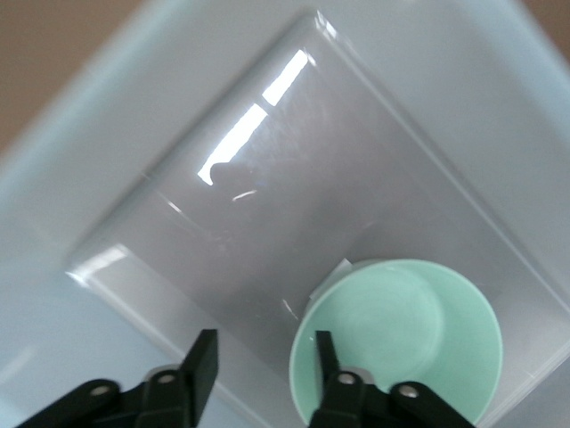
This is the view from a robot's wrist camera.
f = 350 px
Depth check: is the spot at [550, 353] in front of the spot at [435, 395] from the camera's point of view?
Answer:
No.
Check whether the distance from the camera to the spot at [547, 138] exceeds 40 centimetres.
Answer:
No.
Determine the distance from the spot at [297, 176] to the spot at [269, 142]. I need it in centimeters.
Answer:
2.7 centimetres.
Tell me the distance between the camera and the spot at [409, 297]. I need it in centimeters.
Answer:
22.4 centimetres.
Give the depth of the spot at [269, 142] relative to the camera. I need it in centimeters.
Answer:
20.9 centimetres.
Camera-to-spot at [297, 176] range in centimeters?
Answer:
21.3 centimetres.
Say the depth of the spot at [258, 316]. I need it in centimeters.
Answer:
22.9 centimetres.
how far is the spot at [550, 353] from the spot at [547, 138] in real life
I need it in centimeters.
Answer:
15.0 centimetres.
